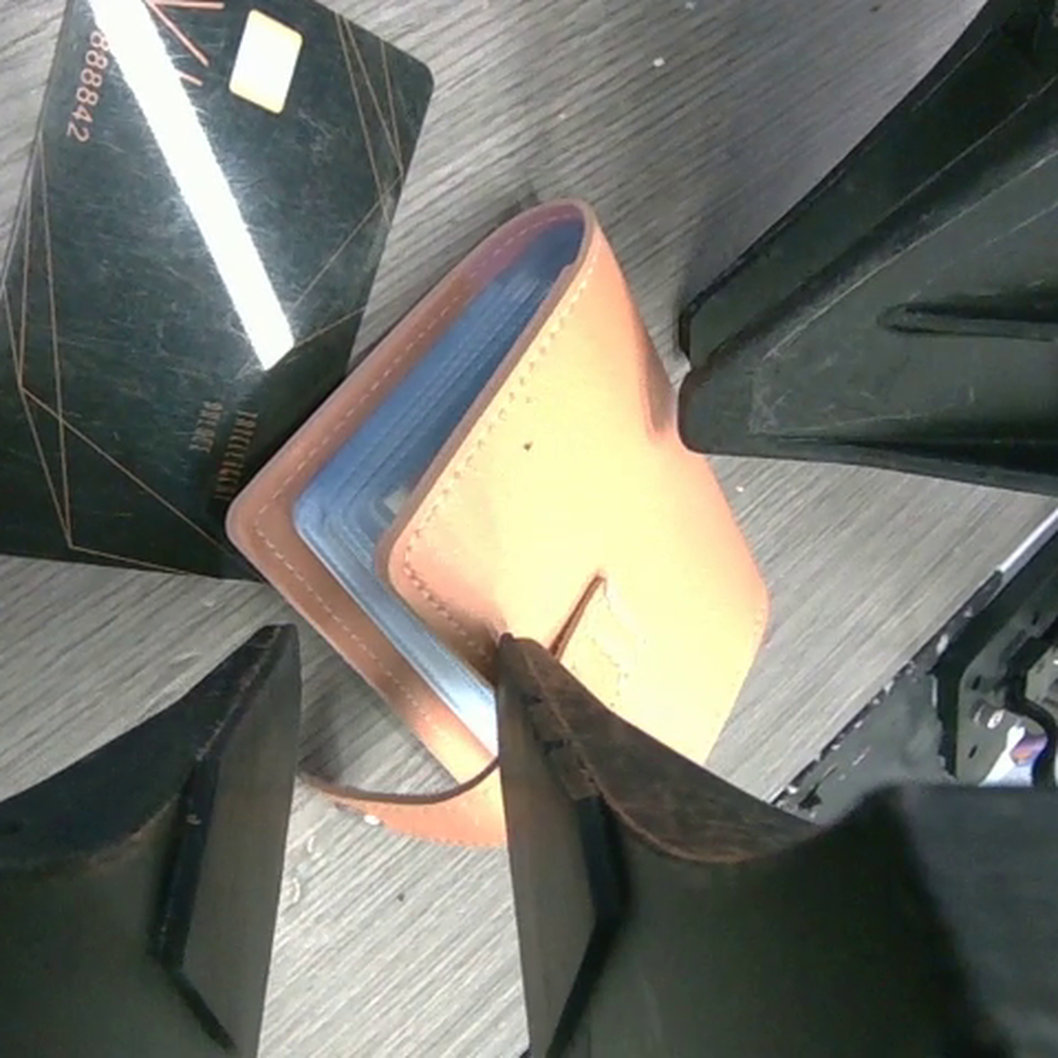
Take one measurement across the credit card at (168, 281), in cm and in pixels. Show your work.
Actual span ≈ 5.3 cm
Edges: (12, 244), (357, 327)
Span in the image = √((357 − 12)² + (327 − 244)²) = 355 px
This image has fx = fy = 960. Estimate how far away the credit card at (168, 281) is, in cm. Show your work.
Depth = focal length × actual span ÷ span in the image = 960 × 5.3 ÷ 355 = 14.3 cm
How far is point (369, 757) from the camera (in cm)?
18.9
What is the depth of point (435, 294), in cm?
15.7
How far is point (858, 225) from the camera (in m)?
0.177
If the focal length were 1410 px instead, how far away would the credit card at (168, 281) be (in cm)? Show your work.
Depth = focal length × actual span ÷ span in the image = 1410 × 5.3 ÷ 355 = 21.1 cm
